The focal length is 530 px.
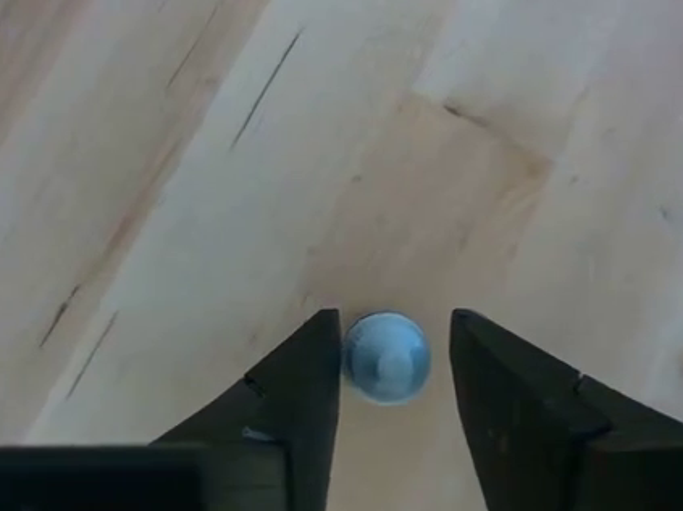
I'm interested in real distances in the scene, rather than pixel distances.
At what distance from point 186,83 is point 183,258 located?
0.05 metres

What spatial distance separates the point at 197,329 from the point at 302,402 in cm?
7.2

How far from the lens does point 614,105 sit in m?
0.14

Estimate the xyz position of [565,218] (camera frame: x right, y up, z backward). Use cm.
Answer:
(5.9, 1.0, -13.7)

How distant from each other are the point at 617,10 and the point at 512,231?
0.07 metres

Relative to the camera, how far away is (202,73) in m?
0.14

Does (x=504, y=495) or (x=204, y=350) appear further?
(x=204, y=350)

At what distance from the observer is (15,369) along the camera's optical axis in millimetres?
134

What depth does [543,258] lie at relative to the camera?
0.447 feet

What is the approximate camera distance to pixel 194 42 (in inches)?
5.64

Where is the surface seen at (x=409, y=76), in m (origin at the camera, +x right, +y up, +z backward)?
(0.018, 0.049, -0.142)

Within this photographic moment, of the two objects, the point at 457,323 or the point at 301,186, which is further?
the point at 301,186

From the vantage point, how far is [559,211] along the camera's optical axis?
138mm

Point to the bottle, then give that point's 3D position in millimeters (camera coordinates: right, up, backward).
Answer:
(386, 357), at (10, -21, -111)

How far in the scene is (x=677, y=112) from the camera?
141 mm

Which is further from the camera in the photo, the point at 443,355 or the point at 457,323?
the point at 443,355

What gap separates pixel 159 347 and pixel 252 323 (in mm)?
24

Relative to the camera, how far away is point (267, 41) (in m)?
0.14
